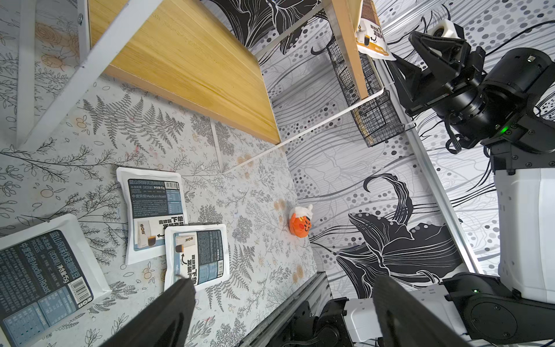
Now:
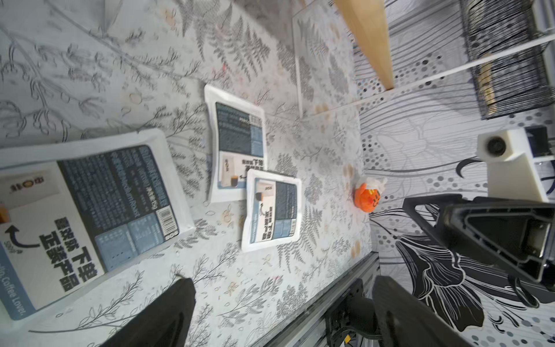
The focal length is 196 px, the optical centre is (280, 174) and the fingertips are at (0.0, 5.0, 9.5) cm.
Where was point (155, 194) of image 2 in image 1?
[66, 269]
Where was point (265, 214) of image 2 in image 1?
[187, 263]
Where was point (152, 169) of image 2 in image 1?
[64, 249]
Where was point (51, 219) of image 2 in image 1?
out of view
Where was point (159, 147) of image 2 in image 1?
[71, 229]
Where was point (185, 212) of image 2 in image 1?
[100, 279]
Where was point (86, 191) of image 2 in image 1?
out of view
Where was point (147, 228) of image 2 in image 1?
[58, 301]
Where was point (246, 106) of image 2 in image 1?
[161, 175]
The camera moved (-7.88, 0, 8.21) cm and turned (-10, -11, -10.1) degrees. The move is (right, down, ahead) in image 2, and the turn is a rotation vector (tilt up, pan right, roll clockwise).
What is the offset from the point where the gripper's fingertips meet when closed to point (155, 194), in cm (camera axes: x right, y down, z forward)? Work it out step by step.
Match in image 1: (66, 269)
Lens distortion: small
Without the rotation = (66, 269) rotated by (10, 11, 10.1) degrees = (134, 191)
Disparity in x = 134 - 155 = -21 px
Pixels from centre = 134 - 280 = -146 px
Depth = (focal length × move right - pixels from centre × move ahead) / disparity = (196 × (-7.88) - (-146) × 8.21) / (-21) = (-1544.48 - (-1198.66)) / (-21) = -345.82 / (-21) = 16.5 cm
Right of the camera ≈ -10.6 cm
Down from the camera ≈ 1.5 cm
Offset = (right, down, depth) - fingertips = (-10.6, 1.5, 16.5) - (0.0, 5.0, 9.5) = (-10.6, -3.5, 7.0) cm
Is that point where the fingertips would close? no
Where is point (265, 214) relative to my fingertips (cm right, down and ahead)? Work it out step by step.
Match in image 1: (187, 263)
Lens distortion: small
Without the rotation = (187, 263) rotated by (10, 11, 10.1) degrees = (224, 208)
Disparity in x = 224 - 265 = -41 px
Pixels from centre = 224 - 280 = -56 px
Depth = (focal length × move right - pixels from centre × move ahead) / disparity = (196 × (-7.88) - (-56) × 8.21) / (-41) = (-1544.48 - (-459.76)) / (-41) = -1084.72 / (-41) = 26.5 cm
Right of the camera ≈ -2.1 cm
Down from the camera ≈ 5.0 cm
Offset = (right, down, depth) - fingertips = (-2.1, 5.0, 26.5) - (0.0, 5.0, 9.5) = (-2.1, 0.0, 17.0) cm
Is that point where the fingertips would close? no
